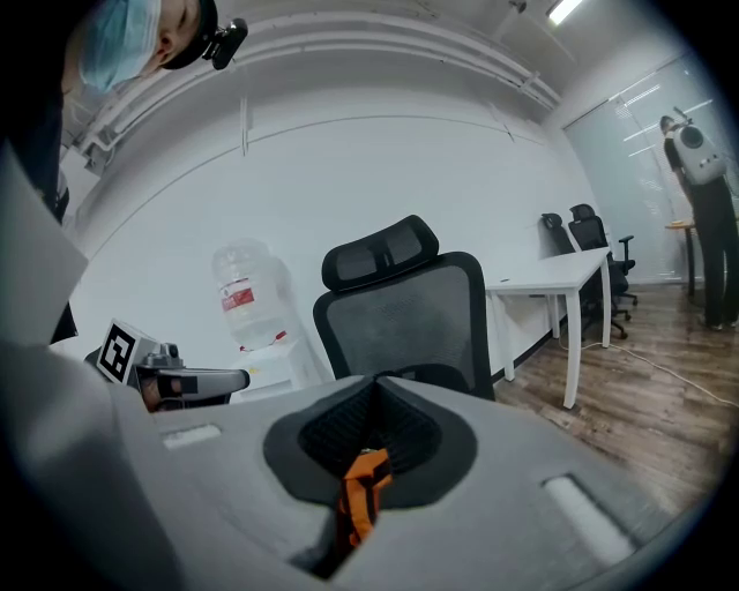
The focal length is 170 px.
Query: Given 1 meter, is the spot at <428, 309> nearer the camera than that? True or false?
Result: True.
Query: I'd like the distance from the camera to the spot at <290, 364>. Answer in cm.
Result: 59 centimeters.
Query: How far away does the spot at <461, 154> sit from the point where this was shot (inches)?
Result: 43 inches.
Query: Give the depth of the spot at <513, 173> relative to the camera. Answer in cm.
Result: 120 centimeters.
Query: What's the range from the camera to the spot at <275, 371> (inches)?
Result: 23 inches.
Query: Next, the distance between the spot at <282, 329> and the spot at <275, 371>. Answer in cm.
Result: 20 centimeters.
